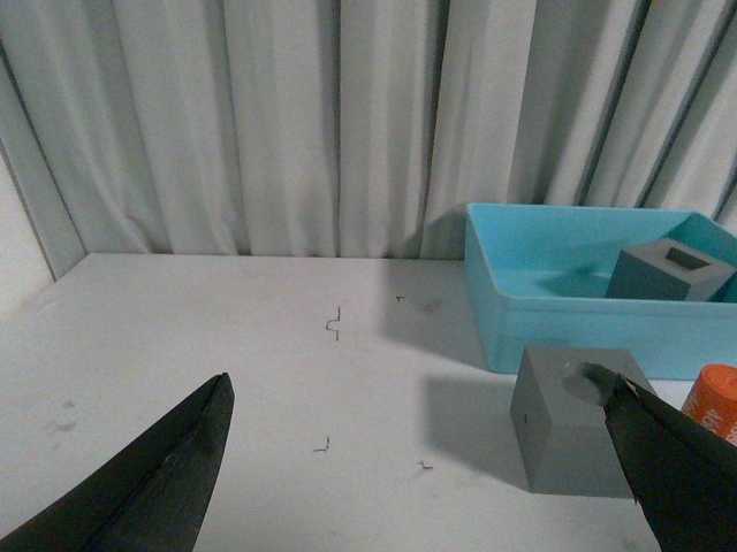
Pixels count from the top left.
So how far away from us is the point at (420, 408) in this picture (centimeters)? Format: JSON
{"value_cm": 44.2}
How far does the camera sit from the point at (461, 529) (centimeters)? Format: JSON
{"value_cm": 33.8}
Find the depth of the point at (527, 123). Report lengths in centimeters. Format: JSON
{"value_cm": 58.3}
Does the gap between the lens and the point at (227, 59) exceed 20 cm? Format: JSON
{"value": true}
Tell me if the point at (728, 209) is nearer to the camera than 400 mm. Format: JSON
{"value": false}
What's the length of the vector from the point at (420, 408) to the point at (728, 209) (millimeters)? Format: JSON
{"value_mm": 535}
